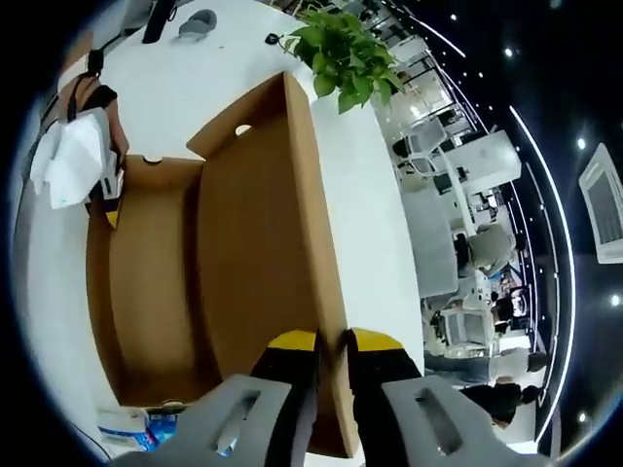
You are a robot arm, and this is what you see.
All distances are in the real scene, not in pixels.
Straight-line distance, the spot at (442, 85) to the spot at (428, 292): 598.7 centimetres.
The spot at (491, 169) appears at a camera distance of 307.4 centimetres.
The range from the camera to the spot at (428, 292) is 73.4 centimetres.
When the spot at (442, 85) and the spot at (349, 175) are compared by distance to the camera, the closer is the spot at (349, 175).
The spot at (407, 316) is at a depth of 64.0 centimetres.
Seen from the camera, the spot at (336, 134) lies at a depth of 62.0 centimetres.
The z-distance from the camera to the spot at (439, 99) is 394.7 centimetres.
